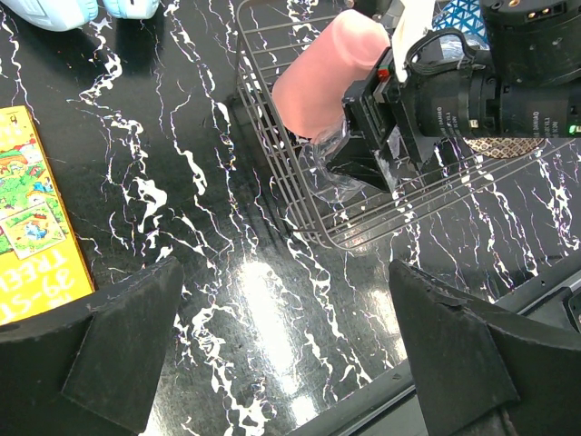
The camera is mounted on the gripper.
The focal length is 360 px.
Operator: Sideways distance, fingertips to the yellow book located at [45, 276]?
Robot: 0.215 m to the left, approximately.
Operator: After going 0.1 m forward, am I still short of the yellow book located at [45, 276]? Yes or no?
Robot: No
